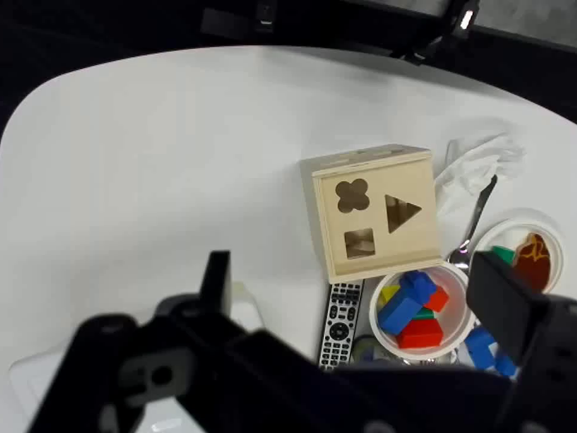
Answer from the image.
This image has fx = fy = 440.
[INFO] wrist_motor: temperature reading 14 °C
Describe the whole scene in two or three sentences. A white table is seen from above, with dark gripper parts in the lower part of the view. Toward the right are a light wooden box with shaped cutouts, a remote control, a white bowl of colorful blocks, a spoon and some crumpled white material. Another white container and a few blue blocks sit near the right edge.
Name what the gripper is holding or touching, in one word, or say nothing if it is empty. Nothing
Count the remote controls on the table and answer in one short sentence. There is one remote control on the table.
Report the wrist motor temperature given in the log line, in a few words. 14 °C
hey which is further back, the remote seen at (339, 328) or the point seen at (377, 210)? the remote
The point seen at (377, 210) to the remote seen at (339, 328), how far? roughly 229 millimeters
